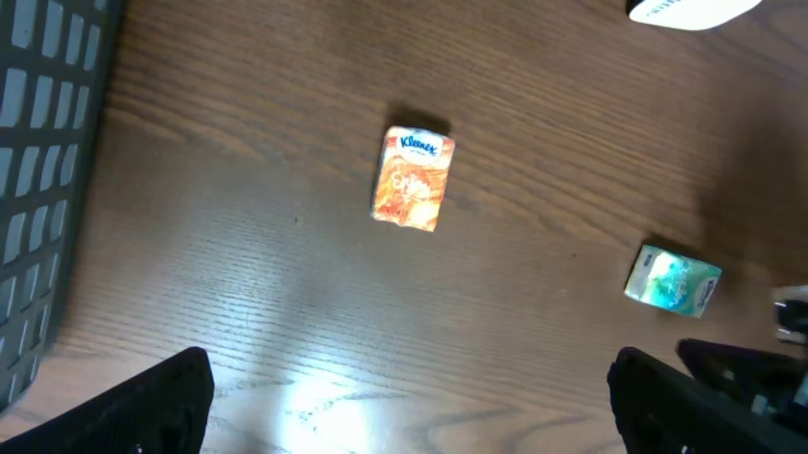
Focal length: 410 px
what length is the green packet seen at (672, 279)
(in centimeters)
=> 7.5 cm.
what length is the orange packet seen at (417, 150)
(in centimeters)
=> 7.4 cm.
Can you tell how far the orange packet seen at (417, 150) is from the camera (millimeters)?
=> 310 mm.
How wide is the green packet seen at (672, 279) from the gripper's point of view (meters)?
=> 0.052 m.
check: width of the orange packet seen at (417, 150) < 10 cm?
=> Yes.
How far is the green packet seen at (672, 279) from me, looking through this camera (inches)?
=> 15.0 in.
